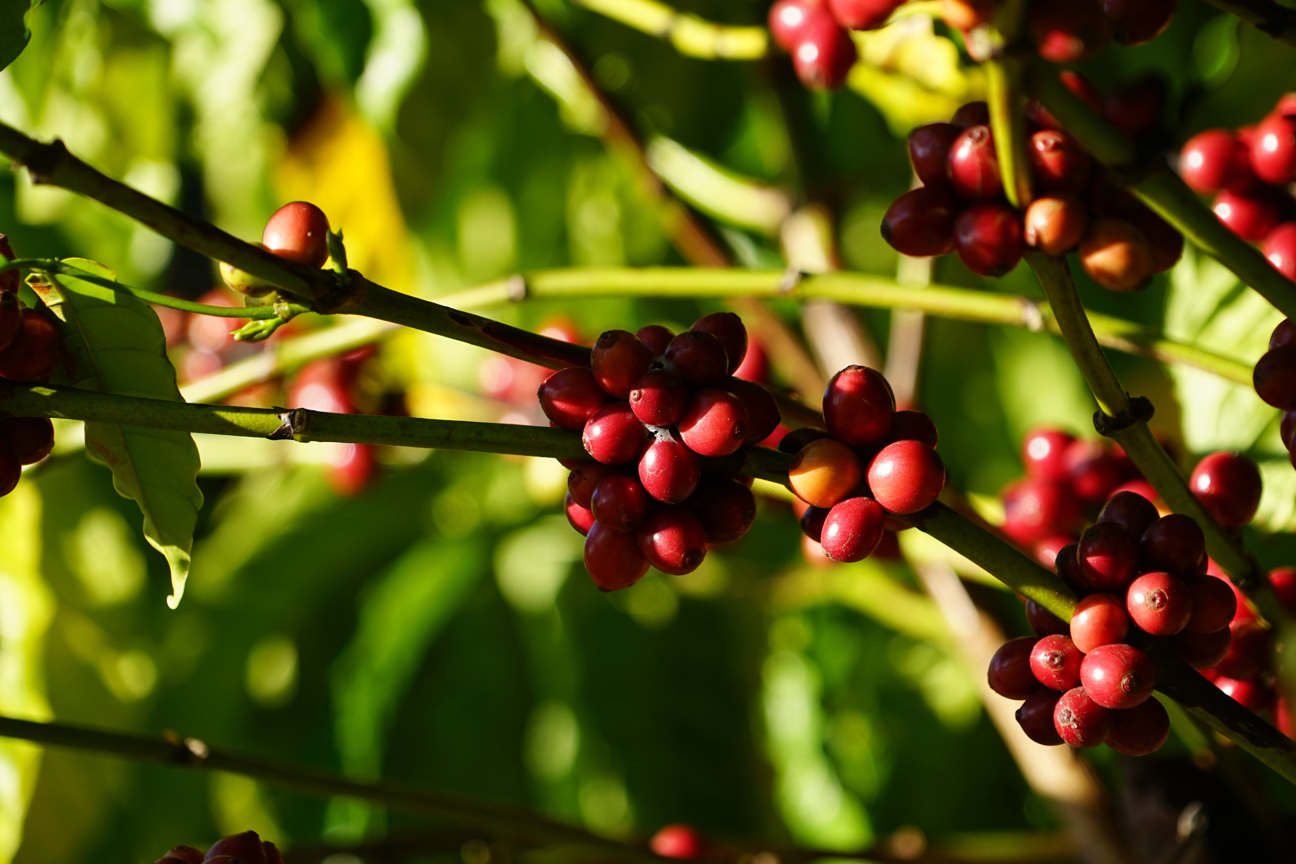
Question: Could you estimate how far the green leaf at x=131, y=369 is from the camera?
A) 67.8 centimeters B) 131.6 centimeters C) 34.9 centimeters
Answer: C) 34.9 centimeters

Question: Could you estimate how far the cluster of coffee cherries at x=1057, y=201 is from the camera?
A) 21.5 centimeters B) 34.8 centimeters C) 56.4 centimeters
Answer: B) 34.8 centimeters

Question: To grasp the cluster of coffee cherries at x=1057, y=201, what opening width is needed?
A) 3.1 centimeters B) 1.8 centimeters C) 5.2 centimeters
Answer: C) 5.2 centimeters

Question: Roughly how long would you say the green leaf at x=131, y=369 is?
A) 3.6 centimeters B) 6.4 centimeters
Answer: B) 6.4 centimeters

